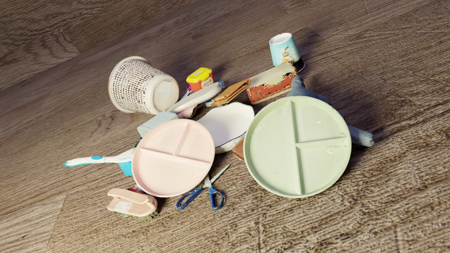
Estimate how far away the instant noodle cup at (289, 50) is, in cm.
108.9
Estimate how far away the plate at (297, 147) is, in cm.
70.1
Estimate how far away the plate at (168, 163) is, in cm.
84.9
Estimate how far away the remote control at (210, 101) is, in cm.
116.1
